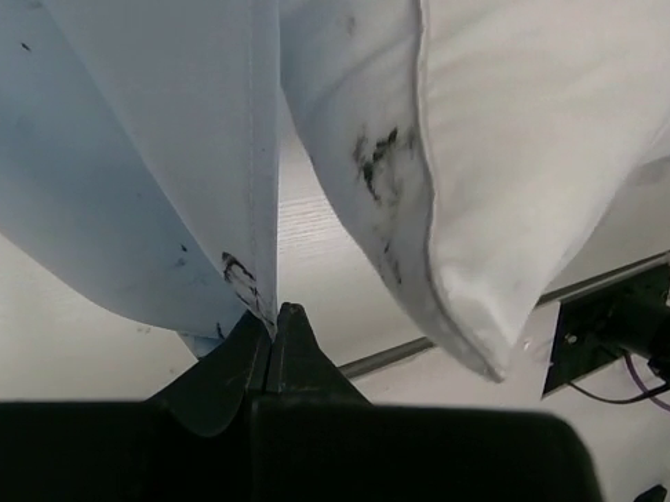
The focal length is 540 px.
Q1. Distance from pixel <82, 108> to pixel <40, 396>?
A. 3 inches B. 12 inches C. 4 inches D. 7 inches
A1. D

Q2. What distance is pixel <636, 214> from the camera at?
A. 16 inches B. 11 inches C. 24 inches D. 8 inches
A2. C

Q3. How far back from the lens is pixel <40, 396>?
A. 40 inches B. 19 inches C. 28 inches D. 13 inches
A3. D

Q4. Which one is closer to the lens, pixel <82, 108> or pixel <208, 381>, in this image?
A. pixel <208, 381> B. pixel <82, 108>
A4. A

